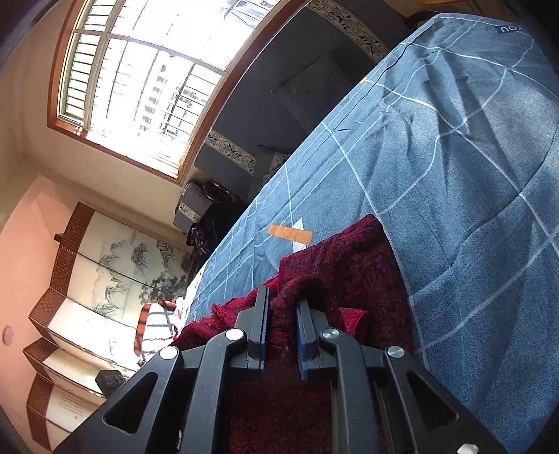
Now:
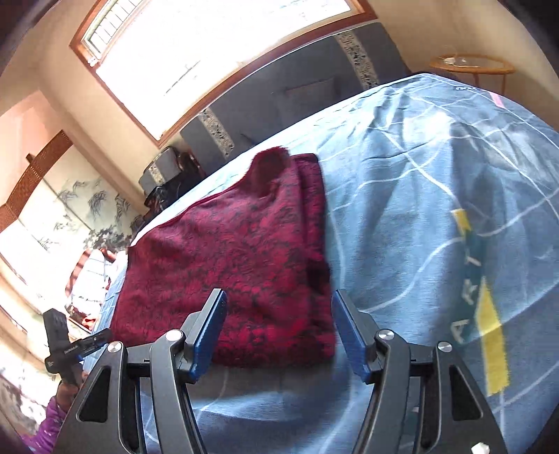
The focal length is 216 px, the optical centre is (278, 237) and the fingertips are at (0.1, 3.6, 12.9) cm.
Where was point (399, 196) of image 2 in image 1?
[530, 313]
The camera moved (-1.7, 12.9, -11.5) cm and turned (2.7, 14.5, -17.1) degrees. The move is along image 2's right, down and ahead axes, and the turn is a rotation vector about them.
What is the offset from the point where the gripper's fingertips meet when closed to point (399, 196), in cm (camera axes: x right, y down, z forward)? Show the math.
Same point in image 1: (530, 313)
Lens distortion: too large to triangulate
Depth by eye ≈ 19.0 cm
Right of the camera ≈ 12.2 cm
Down from the camera ≈ -4.1 cm
From the fingertips = (right, down, depth) - fingertips = (12.2, -4.1, 19.0) - (0.1, 3.6, 12.9) = (12.1, -7.7, 6.1) cm
Between the fingers? no
